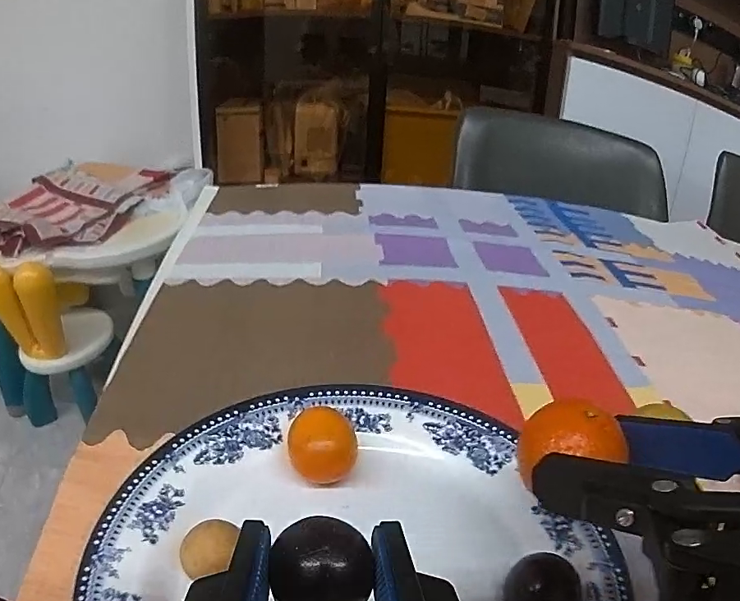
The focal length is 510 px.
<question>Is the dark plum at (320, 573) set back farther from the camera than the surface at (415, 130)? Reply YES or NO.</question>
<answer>NO</answer>
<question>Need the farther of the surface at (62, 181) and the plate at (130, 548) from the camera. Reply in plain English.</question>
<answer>Of the two, the surface at (62, 181) and the plate at (130, 548), the farther is the surface at (62, 181).</answer>
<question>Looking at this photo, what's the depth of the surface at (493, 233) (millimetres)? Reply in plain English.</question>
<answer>Relative to the camera, the surface at (493, 233) sits at a depth of 510mm.</answer>
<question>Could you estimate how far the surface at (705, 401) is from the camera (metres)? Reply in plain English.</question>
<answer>The surface at (705, 401) appears at a camera distance of 0.301m.</answer>
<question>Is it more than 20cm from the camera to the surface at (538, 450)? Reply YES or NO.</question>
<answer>NO</answer>
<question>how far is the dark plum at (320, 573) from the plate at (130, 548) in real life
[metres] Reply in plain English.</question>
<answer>The distance of the plate at (130, 548) from the dark plum at (320, 573) is about 0.112m.</answer>
